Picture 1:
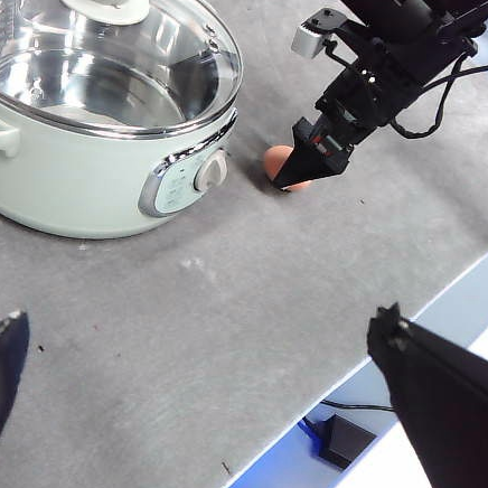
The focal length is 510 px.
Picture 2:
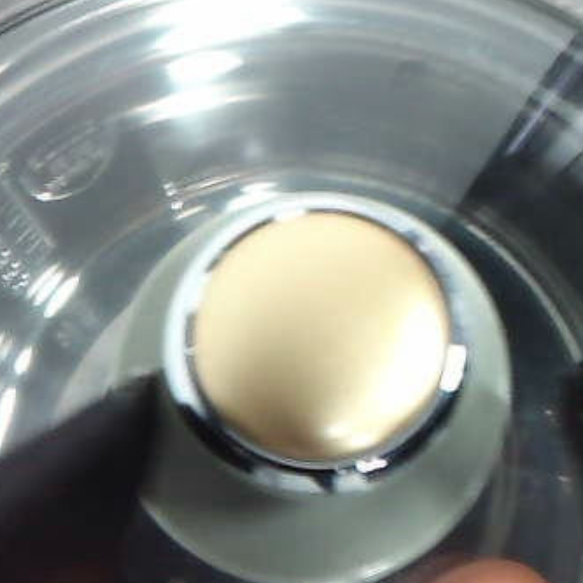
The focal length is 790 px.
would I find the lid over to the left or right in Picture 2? right
